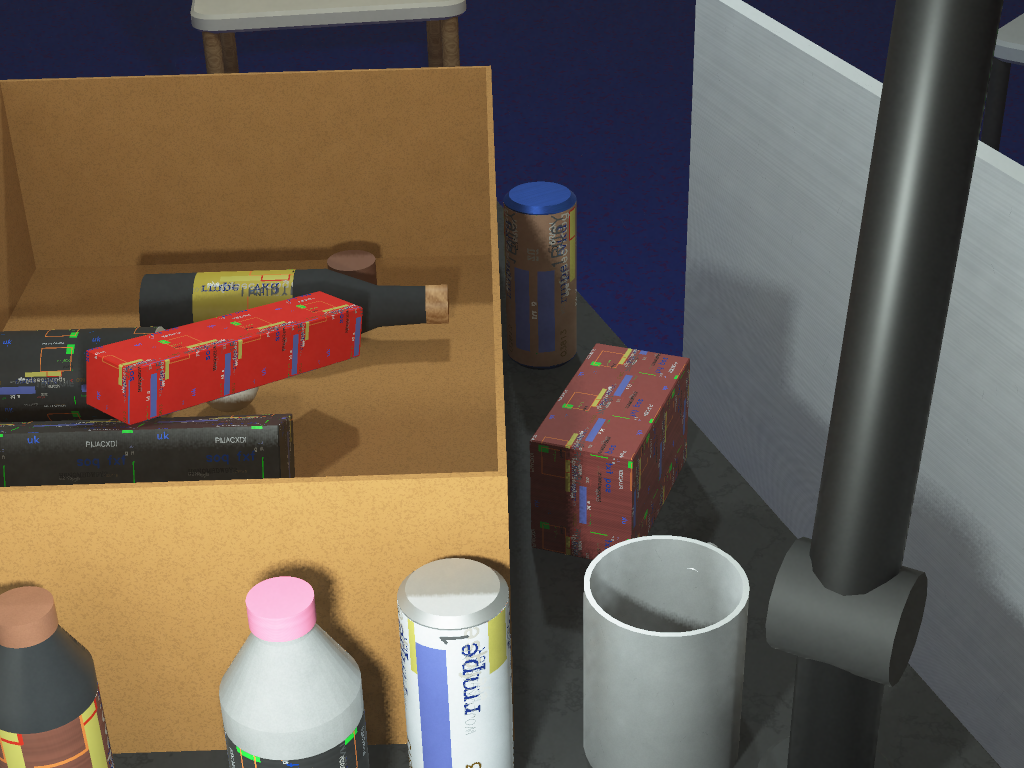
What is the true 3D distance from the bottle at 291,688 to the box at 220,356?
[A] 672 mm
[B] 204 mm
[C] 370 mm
[C] 370 mm
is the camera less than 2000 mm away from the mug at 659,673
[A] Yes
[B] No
[A] Yes
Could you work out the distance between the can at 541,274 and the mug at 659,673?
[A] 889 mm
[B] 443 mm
[B] 443 mm
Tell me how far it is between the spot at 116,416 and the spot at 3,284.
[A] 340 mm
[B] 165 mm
[A] 340 mm
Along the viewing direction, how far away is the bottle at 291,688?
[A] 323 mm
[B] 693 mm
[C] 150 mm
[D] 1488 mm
[B] 693 mm
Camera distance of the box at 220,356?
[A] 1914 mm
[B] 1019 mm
[B] 1019 mm
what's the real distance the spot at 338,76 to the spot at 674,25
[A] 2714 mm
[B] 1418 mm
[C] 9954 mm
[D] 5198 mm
[A] 2714 mm
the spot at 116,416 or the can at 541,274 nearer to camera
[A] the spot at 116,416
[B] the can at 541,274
[A] the spot at 116,416
